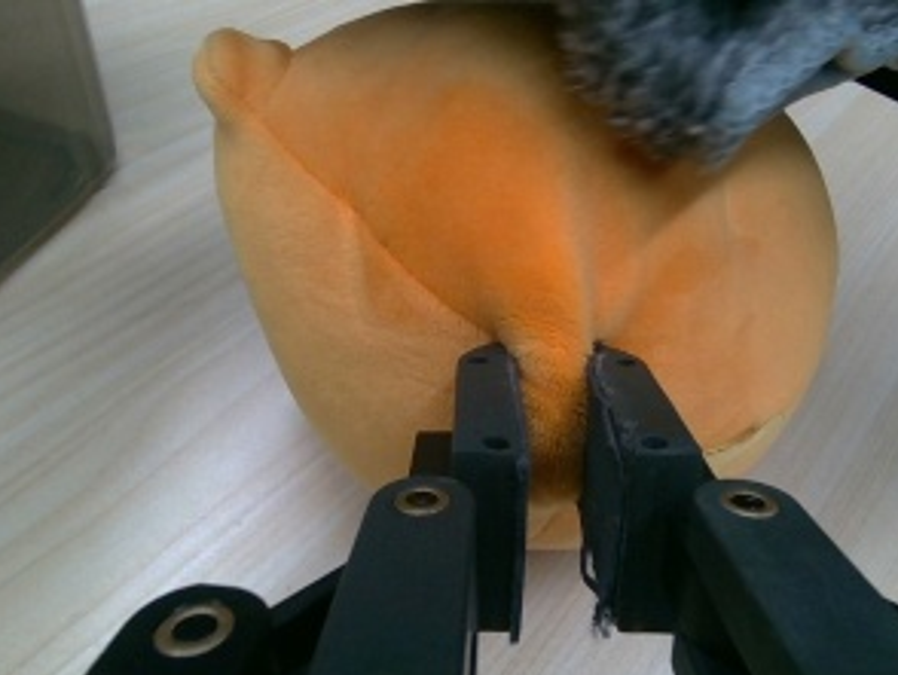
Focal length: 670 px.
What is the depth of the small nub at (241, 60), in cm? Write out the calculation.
Real span ≈ 1.4 cm
Edges: (199, 88), (271, 42)
Apparent span = √((271 - 199)² + (88 - 42)²) = 85 px
Distance = focal length · real span / apparent span = 670 · 1.4 / 85 = 11.0 cm
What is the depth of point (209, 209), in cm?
23.7
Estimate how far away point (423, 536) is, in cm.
6.6
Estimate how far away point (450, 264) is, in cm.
10.3
